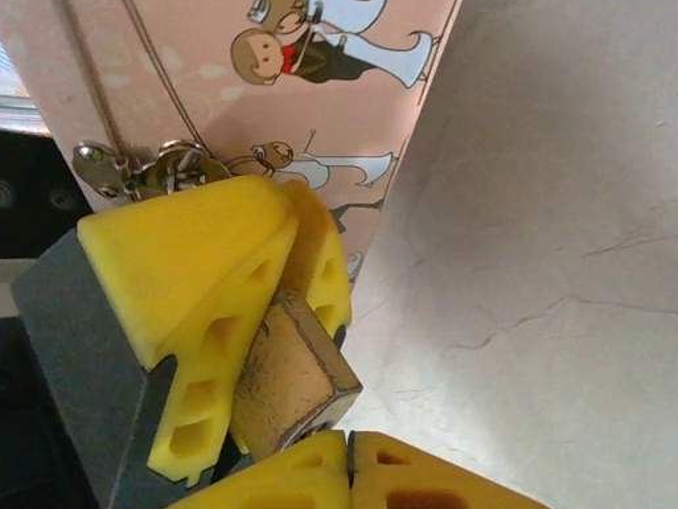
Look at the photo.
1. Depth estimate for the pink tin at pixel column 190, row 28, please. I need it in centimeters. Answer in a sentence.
The pink tin at pixel column 190, row 28 sits 9.6 cm from the camera.
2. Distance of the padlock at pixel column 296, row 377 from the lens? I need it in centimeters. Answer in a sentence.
The distance between the lens and the padlock at pixel column 296, row 377 is 9.7 cm.
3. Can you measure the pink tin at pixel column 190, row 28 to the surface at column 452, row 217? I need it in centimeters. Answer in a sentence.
The distance of the pink tin at pixel column 190, row 28 from the surface at column 452, row 217 is about 16.5 cm.
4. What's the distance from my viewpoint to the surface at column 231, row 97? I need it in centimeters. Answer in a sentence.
The range from the camera to the surface at column 231, row 97 is 10.8 cm.
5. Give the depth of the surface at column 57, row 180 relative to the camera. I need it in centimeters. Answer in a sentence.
In camera coordinates, the surface at column 57, row 180 has a depth of 16.1 cm.
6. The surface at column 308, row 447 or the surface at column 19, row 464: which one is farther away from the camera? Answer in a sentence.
Of the two, the surface at column 308, row 447 and the surface at column 19, row 464, the farther is the surface at column 19, row 464.
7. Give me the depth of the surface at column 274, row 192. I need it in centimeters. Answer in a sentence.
The surface at column 274, row 192 is at a depth of 10.0 cm.
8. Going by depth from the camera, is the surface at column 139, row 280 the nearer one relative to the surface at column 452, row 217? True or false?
true
